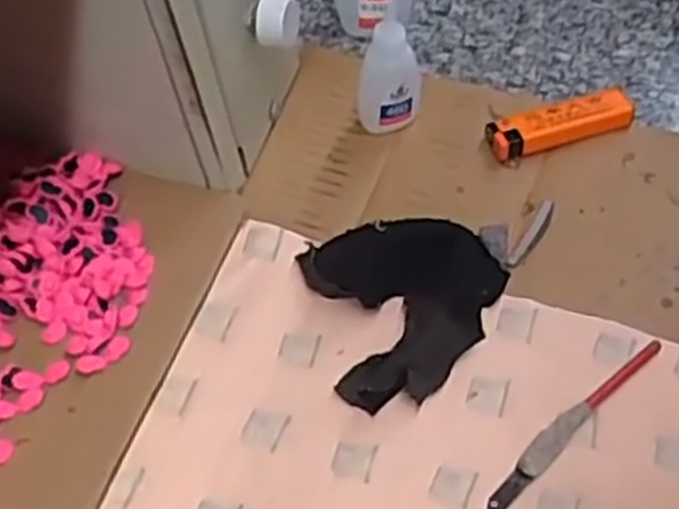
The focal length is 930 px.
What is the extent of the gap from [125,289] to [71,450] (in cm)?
7.7

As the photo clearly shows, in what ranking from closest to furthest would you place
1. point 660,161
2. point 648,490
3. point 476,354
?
point 648,490
point 476,354
point 660,161

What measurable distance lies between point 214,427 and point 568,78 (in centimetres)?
28.1

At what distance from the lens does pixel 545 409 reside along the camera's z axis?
0.401 meters

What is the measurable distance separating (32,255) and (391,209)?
0.169 m

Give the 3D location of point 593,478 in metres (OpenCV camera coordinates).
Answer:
(0.109, 0.096, 0.384)

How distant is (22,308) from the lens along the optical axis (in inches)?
17.27

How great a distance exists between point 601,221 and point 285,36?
0.177 m

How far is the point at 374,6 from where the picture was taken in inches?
21.31

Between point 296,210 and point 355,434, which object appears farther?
point 296,210

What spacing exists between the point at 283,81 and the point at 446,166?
0.335 ft

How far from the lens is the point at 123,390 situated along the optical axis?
0.410 m

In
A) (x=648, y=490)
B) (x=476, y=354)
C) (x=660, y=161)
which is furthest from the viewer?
(x=660, y=161)

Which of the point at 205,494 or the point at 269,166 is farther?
the point at 269,166

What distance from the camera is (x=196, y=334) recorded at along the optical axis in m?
0.441

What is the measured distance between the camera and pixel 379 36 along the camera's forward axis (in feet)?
1.535

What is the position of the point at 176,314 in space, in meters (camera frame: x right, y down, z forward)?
(-0.073, 0.028, 0.434)

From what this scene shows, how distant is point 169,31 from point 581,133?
0.717 feet

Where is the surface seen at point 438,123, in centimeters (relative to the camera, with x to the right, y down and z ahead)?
(5.4, -7.0, 50.7)

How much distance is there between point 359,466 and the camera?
396 mm

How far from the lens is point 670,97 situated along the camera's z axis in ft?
1.678

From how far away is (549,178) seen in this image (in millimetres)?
476

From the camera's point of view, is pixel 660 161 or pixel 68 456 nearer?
pixel 68 456
